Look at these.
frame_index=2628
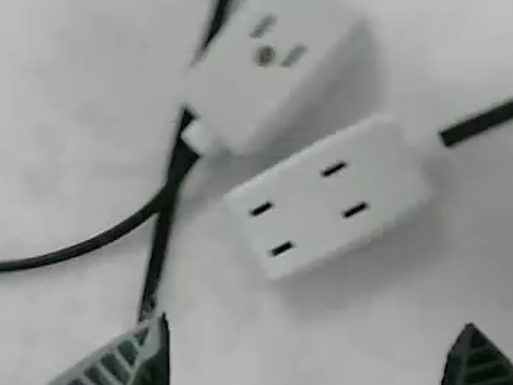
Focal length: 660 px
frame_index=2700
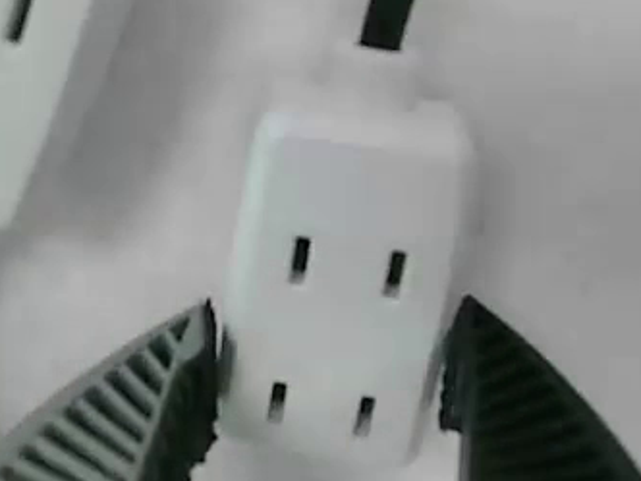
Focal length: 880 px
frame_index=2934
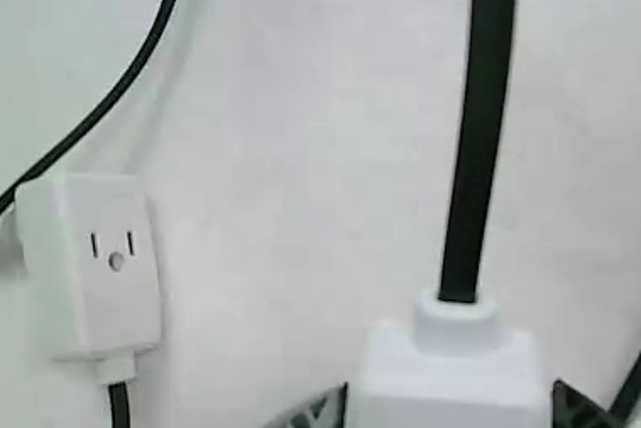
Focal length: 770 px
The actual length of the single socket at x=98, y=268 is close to 2 in.
